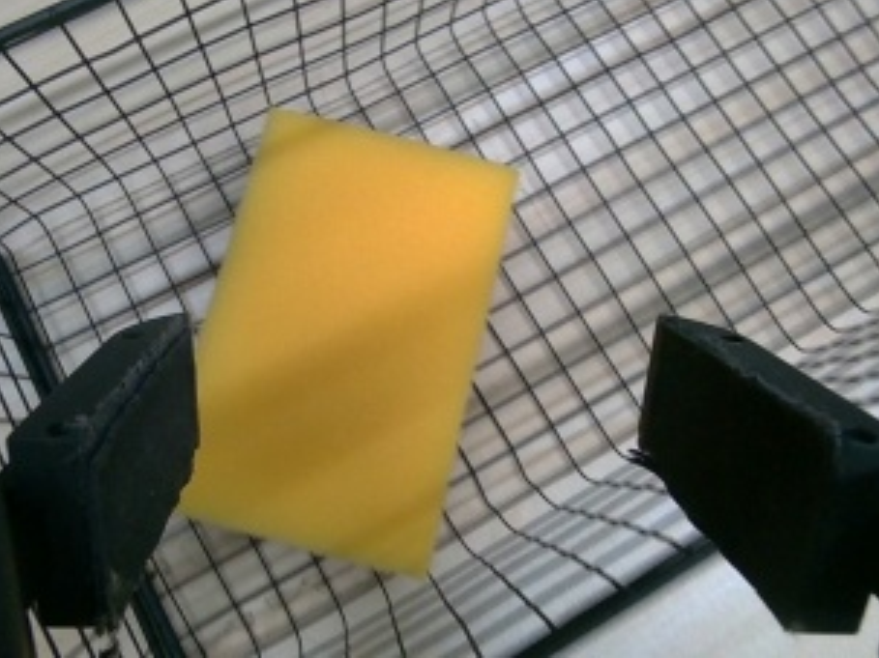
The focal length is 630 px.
Operator: Which side of centre would the basket at (726, 108) appear on in a copy of this photo wrongly mirrored left-to-right once, left or right?
Robot: left
Operator: If you cut the photo in half but wanted to keep the part of the basket at (726, 108), which half would you keep, right or left?
Robot: right
